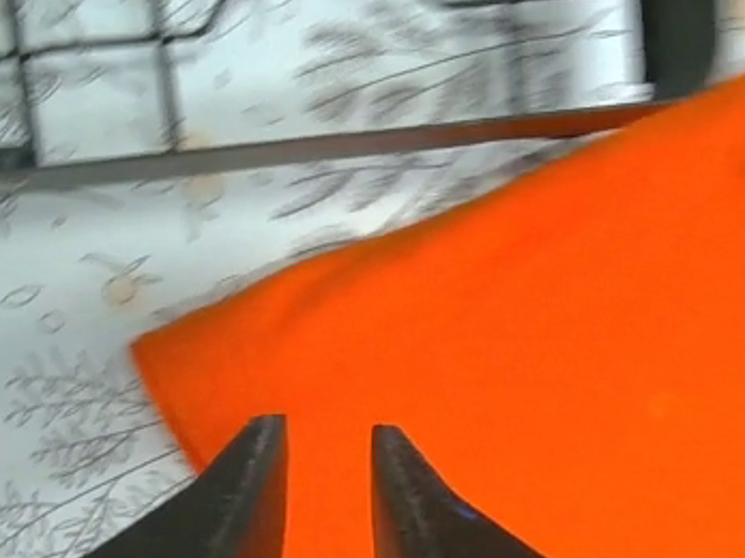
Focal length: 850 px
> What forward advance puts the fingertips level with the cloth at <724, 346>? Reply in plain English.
Counting only the direction the gripper points, the cloth at <724, 346> is ahead of the jaw tips by 74 millimeters.
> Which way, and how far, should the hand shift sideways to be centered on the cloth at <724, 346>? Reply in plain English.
The left/right gap between the gripper fingers and the cloth at <724, 346> measures 115 millimeters to the right.
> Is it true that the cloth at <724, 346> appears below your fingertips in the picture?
No.
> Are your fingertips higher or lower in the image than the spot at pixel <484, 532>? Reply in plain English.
In the image, the fingertips appear higher than the spot at pixel <484, 532>.
